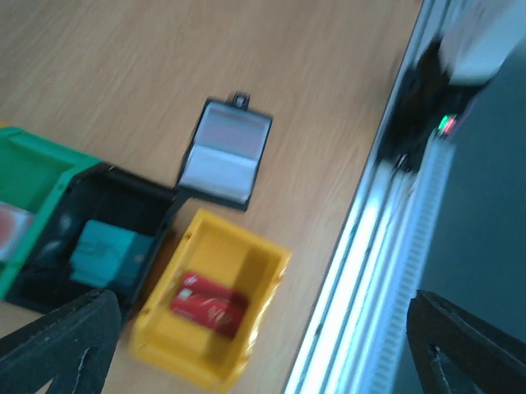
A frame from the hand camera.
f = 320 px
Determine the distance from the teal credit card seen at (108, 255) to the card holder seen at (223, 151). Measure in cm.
Straight line: 20.3 centimeters.
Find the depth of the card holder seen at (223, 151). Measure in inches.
Somewhere near 18.1 inches.
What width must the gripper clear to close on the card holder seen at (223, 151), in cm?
It measures about 10.1 centimeters.
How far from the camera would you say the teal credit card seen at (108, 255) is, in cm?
Approximately 39.3 centimeters.
